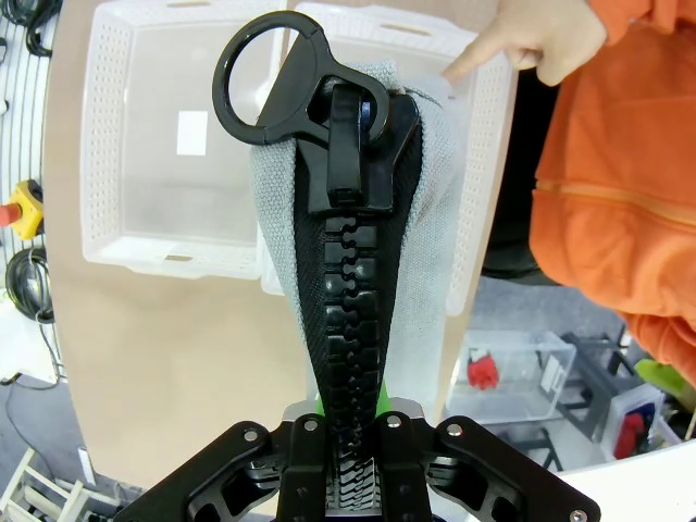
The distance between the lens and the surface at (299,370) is 50.8 cm.
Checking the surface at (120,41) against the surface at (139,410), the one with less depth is the surface at (120,41).
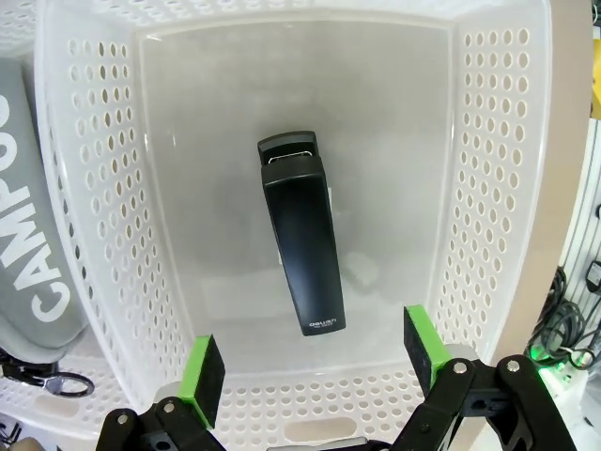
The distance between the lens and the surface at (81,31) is 10.5 cm.
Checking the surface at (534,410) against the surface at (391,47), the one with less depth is the surface at (534,410).
